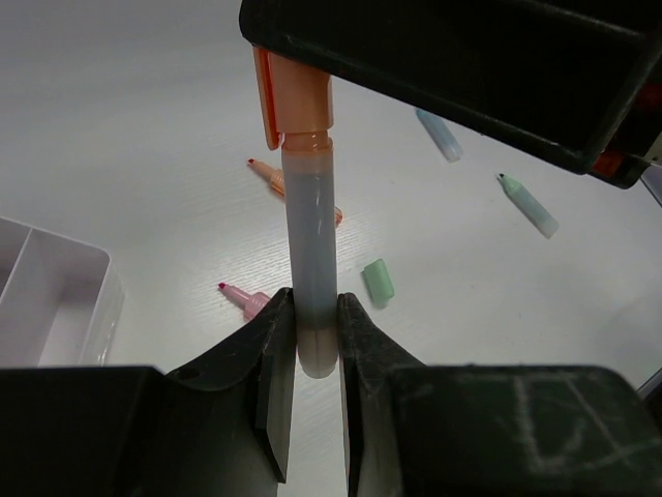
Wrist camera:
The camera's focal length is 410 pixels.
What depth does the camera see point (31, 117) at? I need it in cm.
38.9 cm
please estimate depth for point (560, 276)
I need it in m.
0.509 m
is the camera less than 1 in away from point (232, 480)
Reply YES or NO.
NO
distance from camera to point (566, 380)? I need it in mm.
35 mm
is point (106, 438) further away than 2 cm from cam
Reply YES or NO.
YES
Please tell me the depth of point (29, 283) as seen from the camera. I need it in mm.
272 mm
